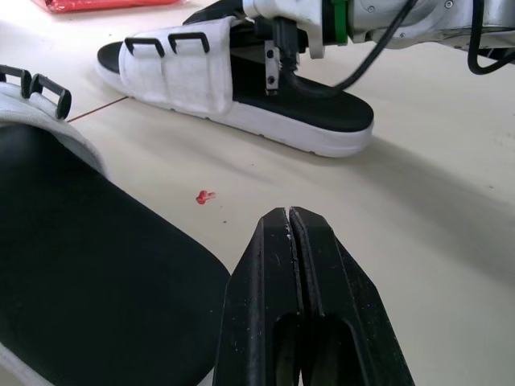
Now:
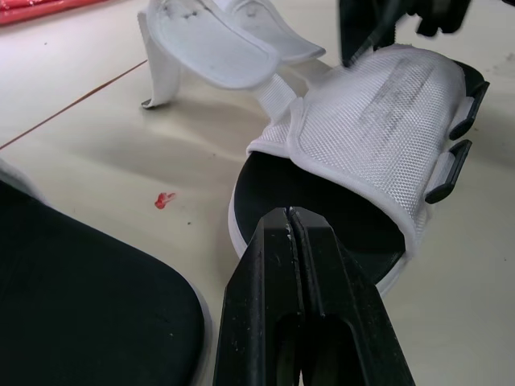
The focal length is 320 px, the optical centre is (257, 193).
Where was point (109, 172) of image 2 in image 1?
[159, 163]
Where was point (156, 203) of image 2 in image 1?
[197, 199]
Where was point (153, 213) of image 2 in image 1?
[195, 207]
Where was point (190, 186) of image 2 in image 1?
[228, 189]
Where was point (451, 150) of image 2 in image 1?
moved
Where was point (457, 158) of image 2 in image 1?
moved
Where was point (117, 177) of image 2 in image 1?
[166, 169]
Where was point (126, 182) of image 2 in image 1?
[173, 175]
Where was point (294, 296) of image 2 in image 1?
on the gripper
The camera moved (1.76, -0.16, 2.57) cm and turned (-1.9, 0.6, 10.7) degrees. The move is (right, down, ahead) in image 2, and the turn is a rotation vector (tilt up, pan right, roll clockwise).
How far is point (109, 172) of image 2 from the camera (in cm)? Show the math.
Match in image 1: (159, 163)
Lens distortion: small
Without the rotation = (159, 163) rotated by (1.9, -0.6, -10.7) degrees = (150, 171)
Parallax in x = 150 - 109 = 41 px
Pixels from centre = 150 - 257 = -107 px
Depth = (focal length * move right - pixels from centre * move ahead) / parallax = (320 * 1.76 - (-107) * 2.57) / 41 = (563.2 - (-274.99)) / 41 = 838.19 / 41 = 20.4 cm
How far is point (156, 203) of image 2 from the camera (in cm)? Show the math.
Match in image 1: (197, 199)
Lens distortion: small
Without the rotation = (197, 199) rotated by (1.9, -0.6, -10.7) degrees = (195, 200)
Parallax in x = 195 - 156 = 39 px
Pixels from centre = 195 - 257 = -62 px
Depth = (focal length * move right - pixels from centre * move ahead) / parallax = (320 * 1.76 - (-62) * 2.57) / 39 = (563.2 - (-159.34)) / 39 = 722.54 / 39 = 18.5 cm
